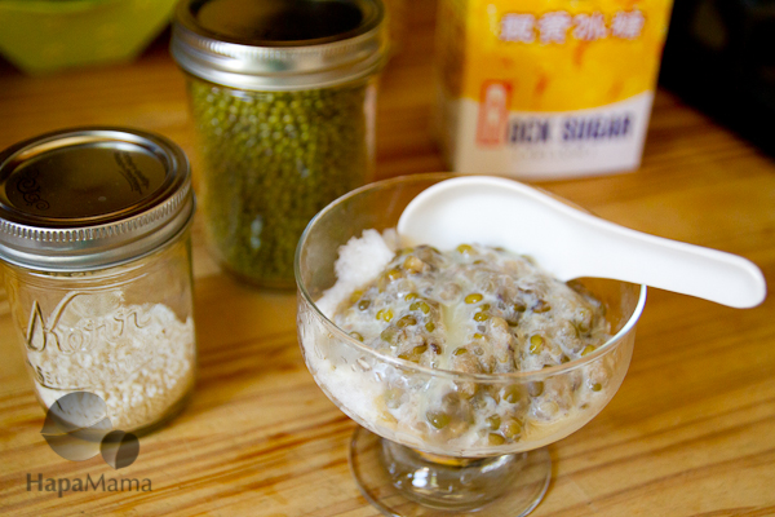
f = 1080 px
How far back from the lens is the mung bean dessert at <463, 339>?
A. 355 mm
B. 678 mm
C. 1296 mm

A

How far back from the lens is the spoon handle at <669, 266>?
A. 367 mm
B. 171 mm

A

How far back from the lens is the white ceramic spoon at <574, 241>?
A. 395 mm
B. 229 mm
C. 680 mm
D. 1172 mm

A

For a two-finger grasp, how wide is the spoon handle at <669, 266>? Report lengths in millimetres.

16 mm.

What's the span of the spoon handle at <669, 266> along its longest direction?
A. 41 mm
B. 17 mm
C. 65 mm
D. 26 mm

C

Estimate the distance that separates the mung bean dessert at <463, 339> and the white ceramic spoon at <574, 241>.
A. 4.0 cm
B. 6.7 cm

B

